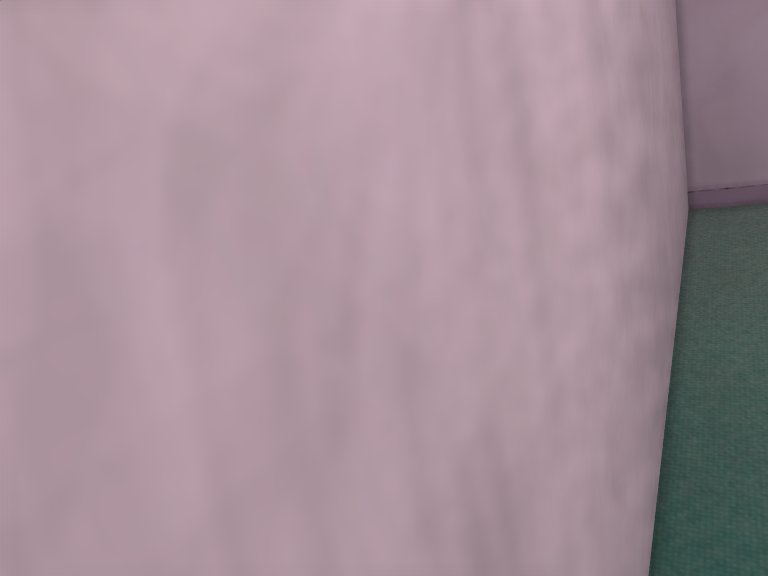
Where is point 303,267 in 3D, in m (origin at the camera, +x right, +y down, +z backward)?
(-0.042, -0.011, -0.309)

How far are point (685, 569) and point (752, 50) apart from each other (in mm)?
2171

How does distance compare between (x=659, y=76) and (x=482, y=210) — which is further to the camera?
(x=659, y=76)

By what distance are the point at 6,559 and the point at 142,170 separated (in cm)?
13.9

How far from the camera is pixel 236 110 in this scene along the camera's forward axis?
10.63 inches

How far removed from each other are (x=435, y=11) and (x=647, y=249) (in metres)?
1.247

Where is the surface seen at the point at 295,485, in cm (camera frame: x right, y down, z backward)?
(-4.5, 10.1, -29.9)

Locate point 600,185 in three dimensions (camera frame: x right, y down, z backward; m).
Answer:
(0.371, -0.175, -1.003)

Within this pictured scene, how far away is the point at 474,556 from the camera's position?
1.628ft

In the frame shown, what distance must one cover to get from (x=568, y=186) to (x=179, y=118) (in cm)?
66.4

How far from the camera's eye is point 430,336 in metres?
0.435

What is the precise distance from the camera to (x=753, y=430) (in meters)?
1.662

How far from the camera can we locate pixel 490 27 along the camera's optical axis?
56.0cm

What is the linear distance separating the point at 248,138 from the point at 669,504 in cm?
163.0

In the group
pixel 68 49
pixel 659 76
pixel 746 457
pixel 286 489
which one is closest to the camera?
pixel 68 49

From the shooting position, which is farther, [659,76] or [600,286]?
[659,76]

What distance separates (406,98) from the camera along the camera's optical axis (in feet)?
1.351

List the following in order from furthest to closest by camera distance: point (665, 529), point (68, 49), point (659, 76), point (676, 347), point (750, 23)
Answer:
1. point (750, 23)
2. point (676, 347)
3. point (659, 76)
4. point (665, 529)
5. point (68, 49)

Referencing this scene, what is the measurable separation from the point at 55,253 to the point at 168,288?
4.7cm

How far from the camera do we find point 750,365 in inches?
74.12

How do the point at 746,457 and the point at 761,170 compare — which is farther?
the point at 761,170

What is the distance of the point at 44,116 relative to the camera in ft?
0.638

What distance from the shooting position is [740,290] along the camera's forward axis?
223.4 cm
